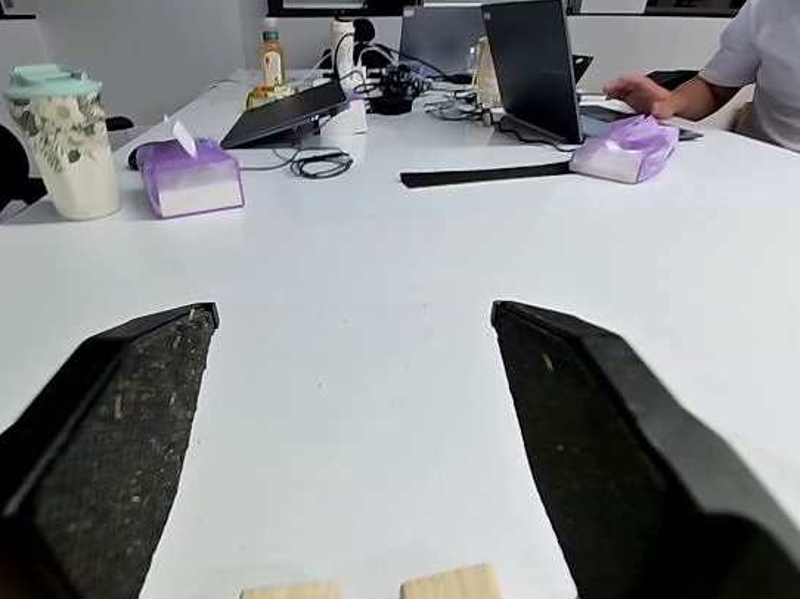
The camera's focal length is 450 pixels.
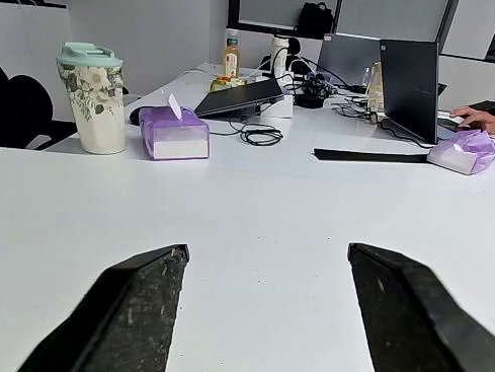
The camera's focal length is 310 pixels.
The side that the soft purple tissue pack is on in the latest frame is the left.
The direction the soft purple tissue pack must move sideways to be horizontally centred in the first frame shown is left.
